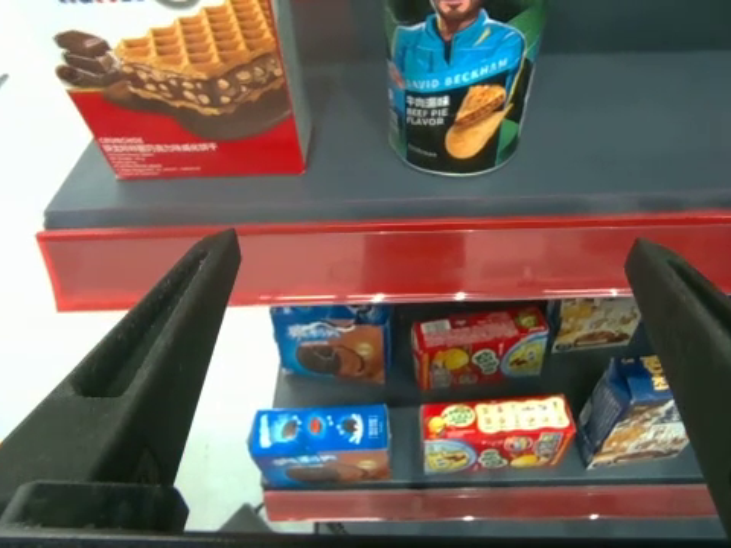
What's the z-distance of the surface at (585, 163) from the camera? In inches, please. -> Depth: 9.4 in.
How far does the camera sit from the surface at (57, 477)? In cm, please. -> Depth: 6.7 cm.
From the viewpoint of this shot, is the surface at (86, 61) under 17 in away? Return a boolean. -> True
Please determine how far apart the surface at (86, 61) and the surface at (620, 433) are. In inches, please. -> roughly 19.6 in
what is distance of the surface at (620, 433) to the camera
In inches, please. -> I'd estimate 18.1 in.
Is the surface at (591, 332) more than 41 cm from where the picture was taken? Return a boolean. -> True
